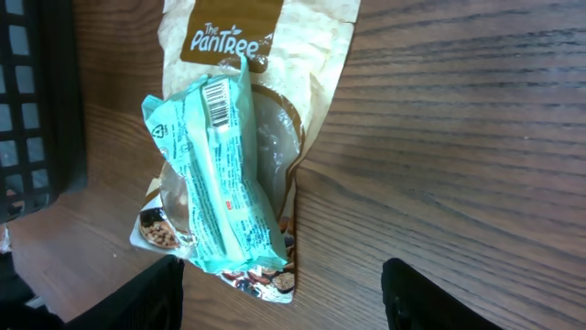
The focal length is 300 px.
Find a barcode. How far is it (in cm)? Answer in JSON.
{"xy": [216, 91], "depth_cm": 17.1}
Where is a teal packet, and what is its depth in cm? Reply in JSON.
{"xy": [200, 123], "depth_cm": 17.1}
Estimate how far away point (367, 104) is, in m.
0.174
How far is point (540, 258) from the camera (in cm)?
14.3
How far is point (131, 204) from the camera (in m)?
0.337
